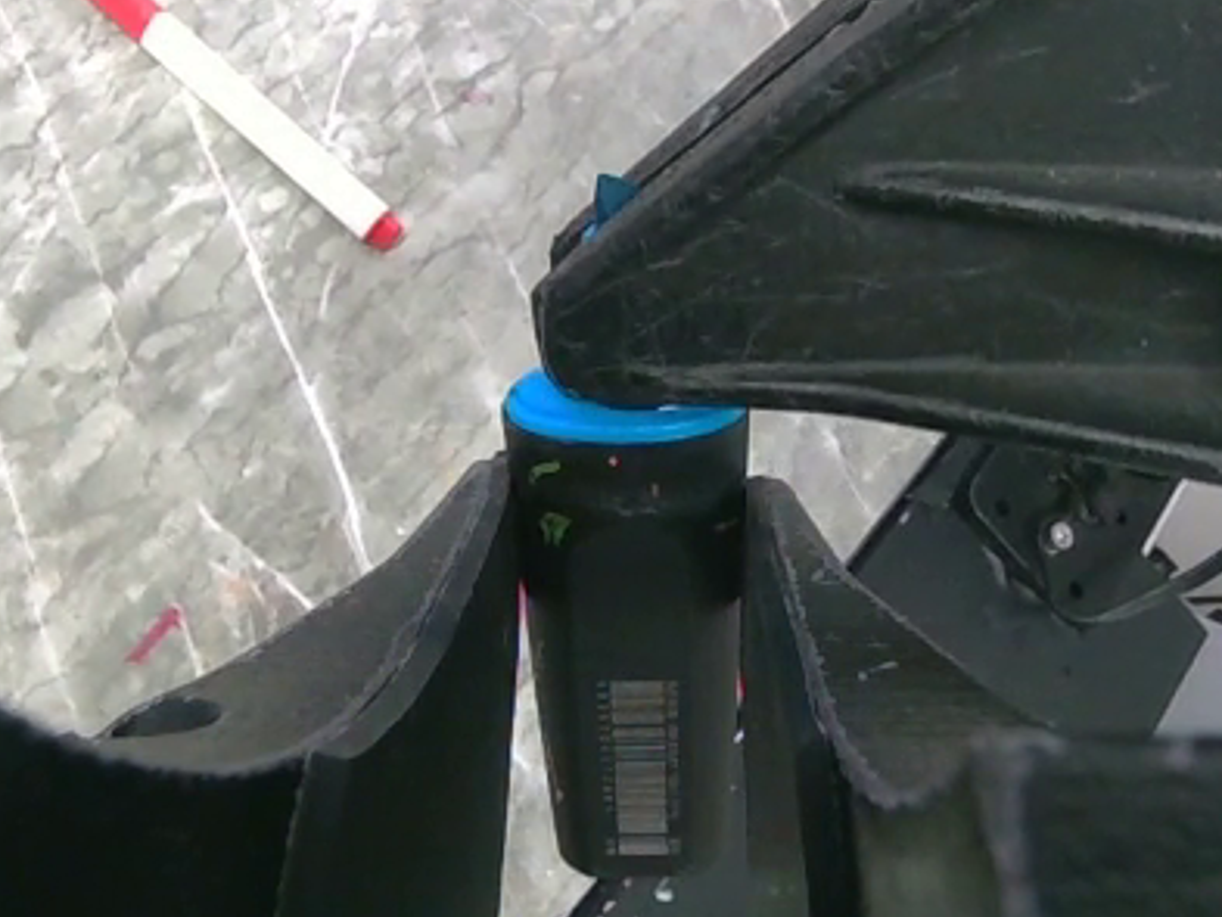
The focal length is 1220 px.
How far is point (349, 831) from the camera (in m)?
0.064
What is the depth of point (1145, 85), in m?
0.109
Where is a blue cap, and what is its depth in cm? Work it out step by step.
Position in the image: (542, 408)
Opposite edges: (509, 398), (702, 434)
Size in the image = √((702 − 509)² + (434 − 398)²) = 196 px
Actual size ≈ 2.2 cm
Depth = focal length × actual size ÷ size in the image = 1220 × 2.2 ÷ 196 = 13.7 cm
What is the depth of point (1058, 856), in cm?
3.2
